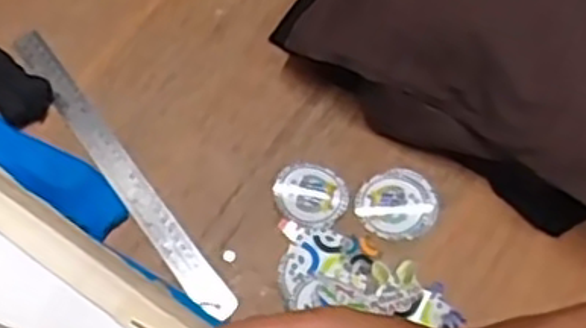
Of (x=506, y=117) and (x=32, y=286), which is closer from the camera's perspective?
(x=32, y=286)

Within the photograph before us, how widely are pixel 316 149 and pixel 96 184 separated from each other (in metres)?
0.200

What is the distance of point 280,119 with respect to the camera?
78.7 centimetres

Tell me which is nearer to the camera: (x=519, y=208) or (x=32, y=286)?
(x=32, y=286)

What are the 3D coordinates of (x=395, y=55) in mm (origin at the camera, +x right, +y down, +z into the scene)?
(86, -92, 730)

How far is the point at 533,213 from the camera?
770 millimetres

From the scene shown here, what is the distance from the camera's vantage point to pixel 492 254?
76.7 cm

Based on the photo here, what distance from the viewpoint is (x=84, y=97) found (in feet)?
2.562

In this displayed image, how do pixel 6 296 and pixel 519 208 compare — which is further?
pixel 519 208

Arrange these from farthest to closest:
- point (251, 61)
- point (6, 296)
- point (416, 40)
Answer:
point (251, 61)
point (416, 40)
point (6, 296)

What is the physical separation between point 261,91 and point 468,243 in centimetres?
22.9

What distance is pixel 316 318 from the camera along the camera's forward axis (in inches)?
14.45

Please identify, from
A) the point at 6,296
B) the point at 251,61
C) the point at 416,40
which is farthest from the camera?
the point at 251,61

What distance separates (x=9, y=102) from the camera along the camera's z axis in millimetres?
757

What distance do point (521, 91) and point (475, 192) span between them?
4.03 inches

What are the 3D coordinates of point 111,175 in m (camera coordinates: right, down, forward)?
(-0.162, 0.010, 0.759)

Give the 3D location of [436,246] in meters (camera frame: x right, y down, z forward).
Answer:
(0.125, 0.072, 0.766)

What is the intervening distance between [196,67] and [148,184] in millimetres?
122

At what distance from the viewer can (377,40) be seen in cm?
73.1

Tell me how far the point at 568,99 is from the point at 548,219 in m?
0.107

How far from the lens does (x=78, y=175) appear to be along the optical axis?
2.460ft

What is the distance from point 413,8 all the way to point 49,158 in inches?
13.61

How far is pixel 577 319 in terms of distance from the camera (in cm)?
39.6
